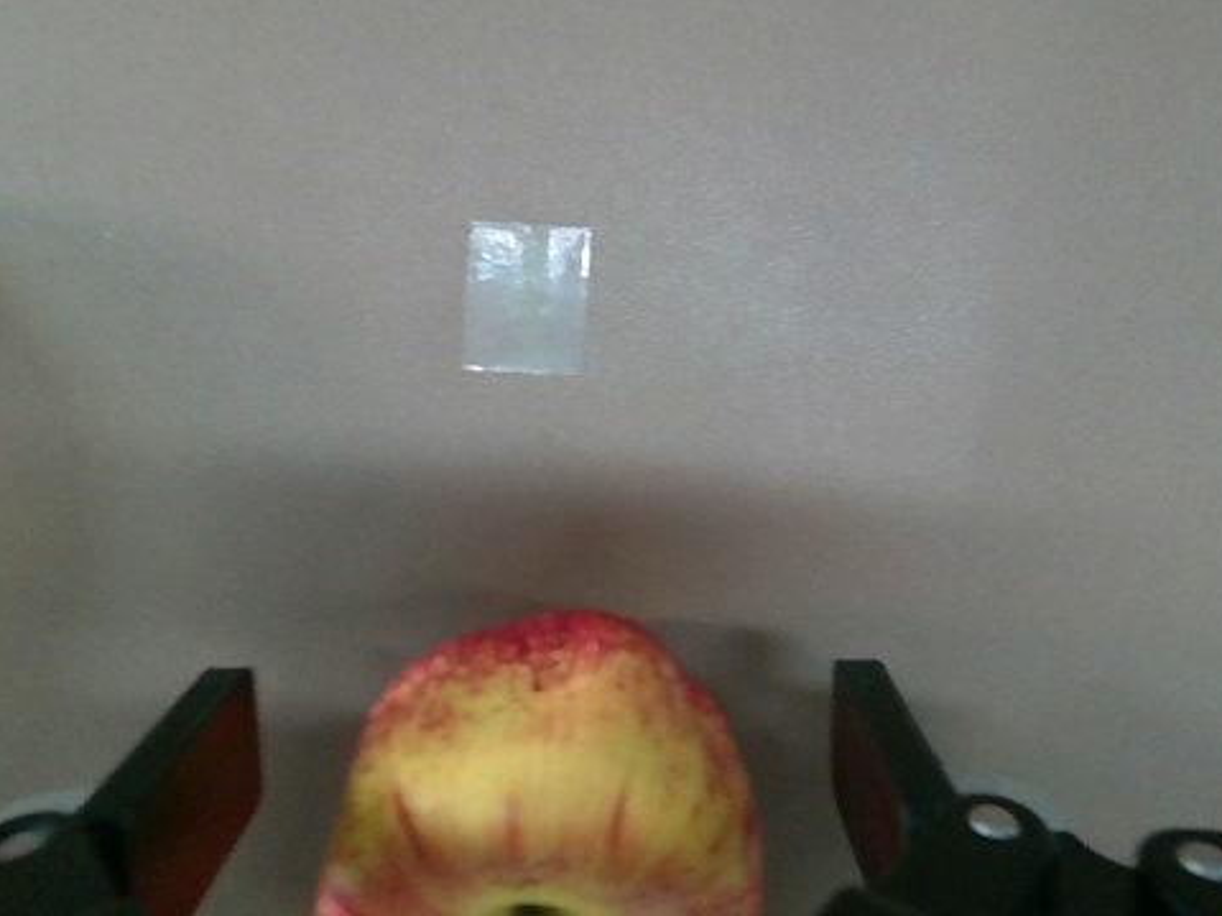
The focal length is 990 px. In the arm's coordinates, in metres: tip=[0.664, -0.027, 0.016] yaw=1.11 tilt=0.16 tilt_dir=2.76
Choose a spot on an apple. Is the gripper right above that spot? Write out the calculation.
Apple: at (547, 766)
Spot straight below the gripper: (550, 688)
Gap right in the picture ≈ 0.001 m
Gap up in the picture ≈ -0.004 m
Picture right, in the arm's axes = (cos(yaw), sin(yaw)) = (cos(1.11), sin(1.11)) = (0.445, 0.896)
Picture up, in the arm's axes = (-sin(yaw), cos(yaw)) = (-0.896, 0.445)
Move = gap right * picture right + gap up * picture up = 0.001 * (0.445, 0.896) + (-0.004) * (-0.896, 0.445) = (0.004, -0.001) m
Target = tip + move = (0.664, -0.027) + (0.004, -0.001) = (0.668, -0.028) m
Distance to move = sqrt(0.004^2 + (-0.001)^2) = 0.004 m
Lined up (within 0.02 m)? 0.004 < 0.02, so yes
